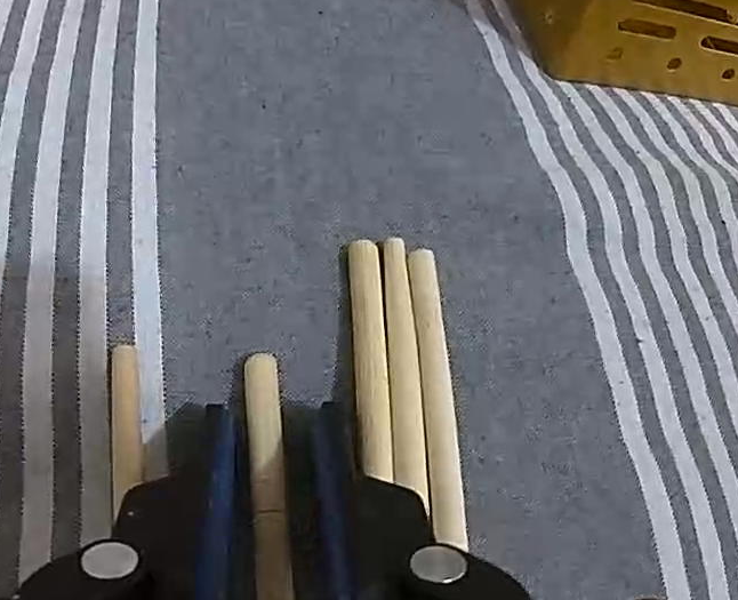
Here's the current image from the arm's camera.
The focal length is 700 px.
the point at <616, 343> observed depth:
5.7 in
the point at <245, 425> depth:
4.7 in
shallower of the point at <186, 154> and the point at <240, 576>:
The point at <240, 576>
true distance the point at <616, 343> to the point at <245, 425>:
3.2 in
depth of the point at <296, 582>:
4.2 in
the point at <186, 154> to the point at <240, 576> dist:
3.5 in
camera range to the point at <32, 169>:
5.4 in
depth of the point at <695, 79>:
7.7 in
